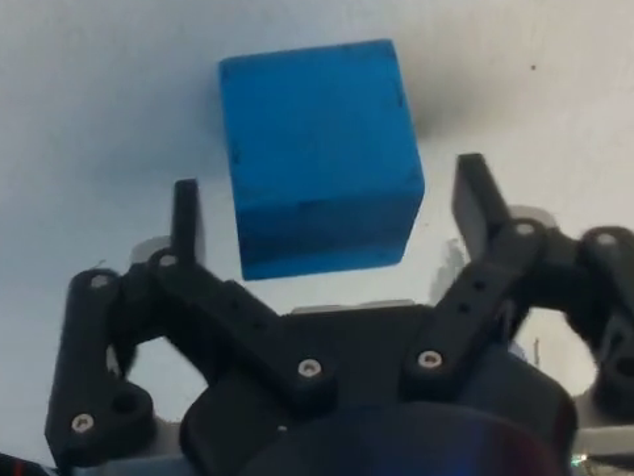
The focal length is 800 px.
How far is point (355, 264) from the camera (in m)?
0.24
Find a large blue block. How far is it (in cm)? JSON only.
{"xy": [325, 162], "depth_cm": 21.1}
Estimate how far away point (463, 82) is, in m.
0.25
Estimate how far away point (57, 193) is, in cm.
28.8
